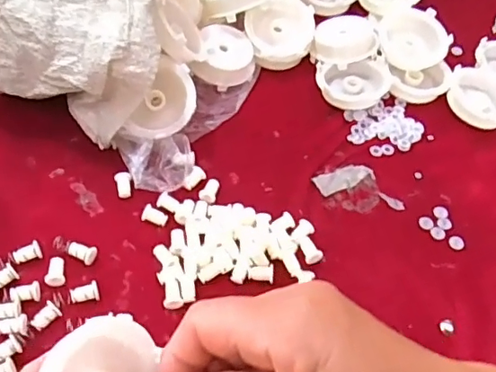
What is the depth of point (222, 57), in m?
0.418
